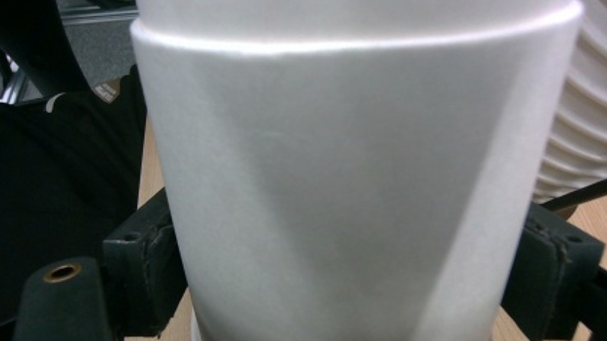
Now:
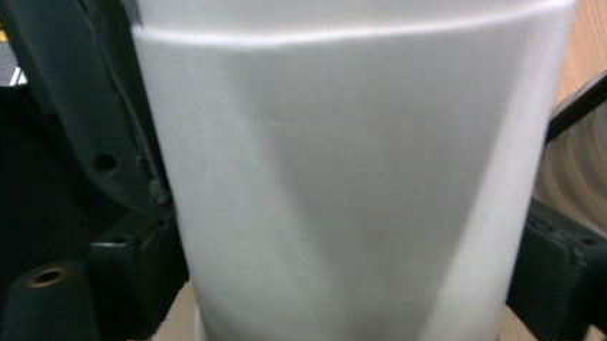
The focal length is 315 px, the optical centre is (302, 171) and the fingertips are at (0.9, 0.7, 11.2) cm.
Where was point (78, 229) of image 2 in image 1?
[79, 217]
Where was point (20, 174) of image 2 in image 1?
[20, 169]
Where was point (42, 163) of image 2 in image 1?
[40, 160]
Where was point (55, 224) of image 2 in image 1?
[55, 213]
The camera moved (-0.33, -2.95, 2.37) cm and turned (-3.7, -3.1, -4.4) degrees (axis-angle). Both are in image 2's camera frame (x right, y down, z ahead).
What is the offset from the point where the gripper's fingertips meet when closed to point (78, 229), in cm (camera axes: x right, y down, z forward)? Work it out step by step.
Match in image 1: (79, 217)
Lens distortion: small
Without the rotation = (79, 217) rotated by (3.7, 3.1, 4.4) degrees = (103, 179)
Parallax in y = 179 - 229 = -50 px
Pixels from centre = 179 - 171 = 8 px
Depth = (focal length * move down - pixels from centre * move ahead) / parallax = (315 * (-2.95) - 8 * 2.37) / (-50) = (-929.25 - 18.96) / (-50) = -948.21 / (-50) = 19.0 cm
Right of the camera ~ -13.7 cm
Down from the camera ~ 3.5 cm
Offset = (right, down, depth) - fingertips = (-13.7, 3.5, 19.0) - (0.9, 0.7, 11.2) = (-14.6, 2.8, 7.8) cm
Would the fingertips close on that exact spot? no
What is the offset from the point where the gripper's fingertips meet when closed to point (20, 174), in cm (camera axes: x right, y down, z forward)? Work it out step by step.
Match in image 1: (20, 169)
Lens distortion: small
Without the rotation = (20, 169) rotated by (3.7, 3.1, 4.4) degrees = (50, 129)
Parallax in y = 129 - 174 = -45 px
Pixels from centre = 129 - 171 = -42 px
Depth = (focal length * move down - pixels from centre * move ahead) / parallax = (315 * (-2.95) - (-42) * 2.37) / (-45) = (-929.25 - (-99.54)) / (-45) = -829.71 / (-45) = 18.4 cm
Right of the camera = (x - centre x) * depth / focal length = (20 - 302) * 18.4 / 315 = -16.5 cm
Down from the camera = (y - centre y) * depth / focal length = (174 - 171) * 18.4 / 315 = 0.2 cm
Offset = (right, down, depth) - fingertips = (-16.5, 0.2, 18.4) - (0.9, 0.7, 11.2) = (-17.4, -0.5, 7.2) cm
Would the fingertips close on that exact spot? no
